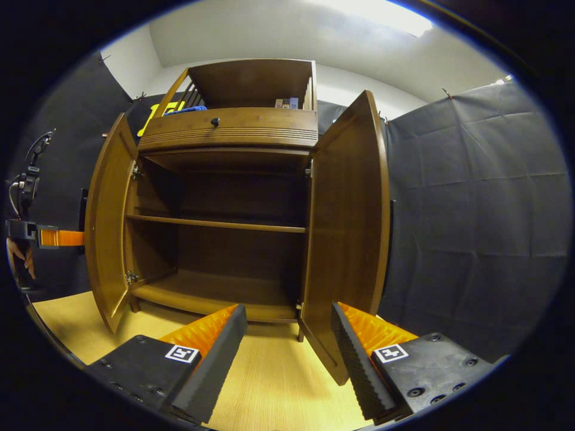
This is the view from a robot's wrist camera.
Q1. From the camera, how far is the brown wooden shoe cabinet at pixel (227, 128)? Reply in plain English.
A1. Along the camera's viewing axis, the brown wooden shoe cabinet at pixel (227, 128) is 47.6 centimetres out.

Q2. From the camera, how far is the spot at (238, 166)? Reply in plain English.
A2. Along the camera's viewing axis, the spot at (238, 166) is 65.4 centimetres out.

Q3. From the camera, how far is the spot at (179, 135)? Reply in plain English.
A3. Along the camera's viewing axis, the spot at (179, 135) is 46.4 centimetres out.

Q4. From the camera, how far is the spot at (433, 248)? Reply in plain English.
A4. Along the camera's viewing axis, the spot at (433, 248) is 75.6 centimetres out.

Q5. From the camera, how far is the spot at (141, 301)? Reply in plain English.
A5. Along the camera's viewing axis, the spot at (141, 301) is 49.8 centimetres out.

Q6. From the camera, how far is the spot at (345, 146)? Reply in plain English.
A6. Along the camera's viewing axis, the spot at (345, 146) is 28.9 centimetres out.

